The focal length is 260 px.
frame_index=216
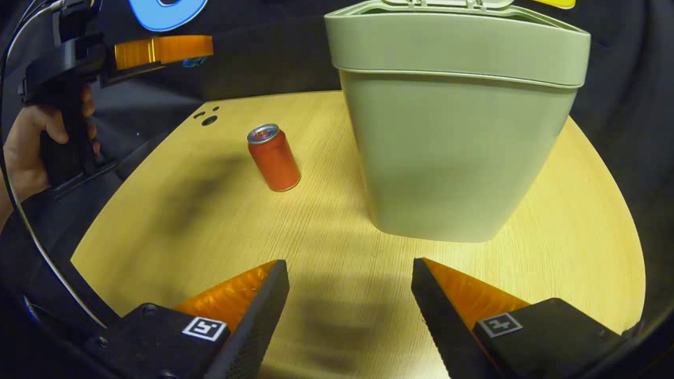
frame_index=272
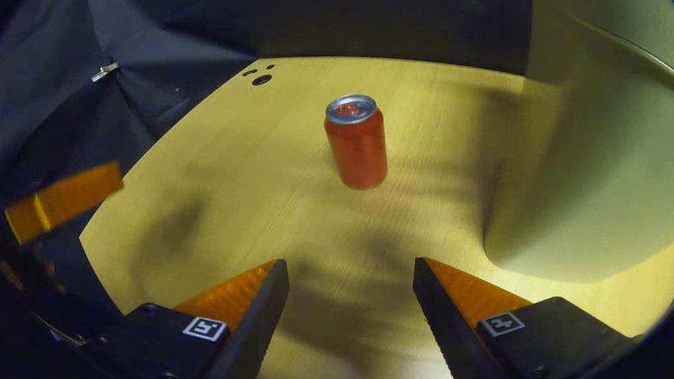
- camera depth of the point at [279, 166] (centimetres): 37.9
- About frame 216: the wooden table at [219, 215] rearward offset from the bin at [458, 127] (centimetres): 25.4
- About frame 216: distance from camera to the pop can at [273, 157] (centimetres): 37.1
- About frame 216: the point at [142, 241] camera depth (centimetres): 39.6
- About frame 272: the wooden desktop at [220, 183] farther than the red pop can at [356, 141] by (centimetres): 12.9
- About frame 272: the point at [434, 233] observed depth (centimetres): 25.8
